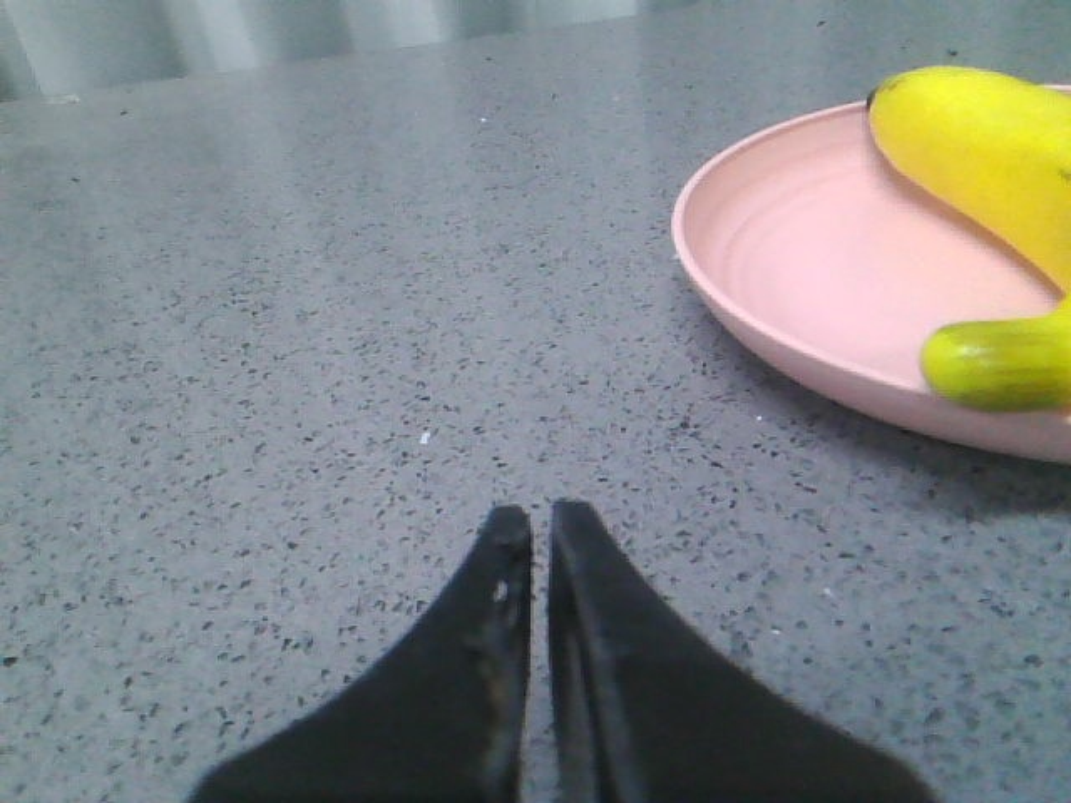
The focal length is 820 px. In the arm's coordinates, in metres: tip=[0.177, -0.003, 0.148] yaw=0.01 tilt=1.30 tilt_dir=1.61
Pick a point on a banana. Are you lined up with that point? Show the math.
Banana: pixel (988, 151)
Where the gripper would land, going straight down: (551, 767)
Error right in the image ≈ 0.129 m
Error up in the image ≈ 0.154 m
Image right, in the arm's axes = (cos(yaw), sin(yaw)) = (cos(0.01), sin(0.01)) = (1.000, 0.010)
Image up, in the arm's axes = (-sin(yaw), cos(yaw)) = (-0.010, 1.000)
Move = error right · image right + error up · image up = 0.129 · (1.000, 0.010) + 0.154 · (-0.010, 1.000) = (0.127, 0.155) m
New position = tip + move = (0.177, -0.003) + (0.127, 0.155) = (0.304, 0.152) m
Length of the move = √(0.127² + 0.155²) = 0.200 m
Lined up (within 0.02 m)? 0.200 ≥ 0.02, so no
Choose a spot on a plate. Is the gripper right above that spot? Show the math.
Plate: pixel (804, 270)
Where the gripper would land, going straight down: (551, 767)
Error right in the image ≈ 0.083 m
Error up in the image ≈ 0.156 m
Image right, in the arm's axes = (cos(yaw), sin(yaw)) = (cos(0.01), sin(0.01)) = (1.000, 0.010)
Image up, in the arm's axes = (-sin(yaw), cos(yaw)) = (-0.010, 1.000)
Move = error right · image right + error up · image up = 0.083 · (1.000, 0.010) + 0.156 · (-0.010, 1.000) = (0.081, 0.157) m
New position = tip + move = (0.177, -0.003) + (0.081, 0.157) = (0.258, 0.154) m
Length of the move = √(0.081² + 0.157²) = 0.177 m
Lined up (within 0.02 m)? 0.177 ≥ 0.02, so no
